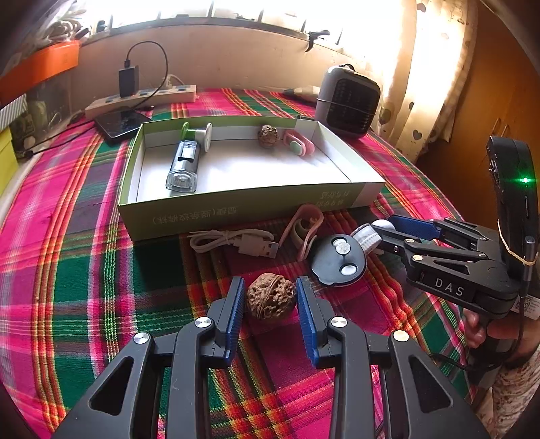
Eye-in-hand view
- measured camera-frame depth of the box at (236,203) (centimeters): 14.0
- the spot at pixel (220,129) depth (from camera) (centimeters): 23.2
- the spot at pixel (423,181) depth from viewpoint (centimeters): 33.7
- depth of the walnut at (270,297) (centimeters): 10.6
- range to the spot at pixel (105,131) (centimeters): 21.3
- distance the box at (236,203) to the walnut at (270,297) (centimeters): 6.8
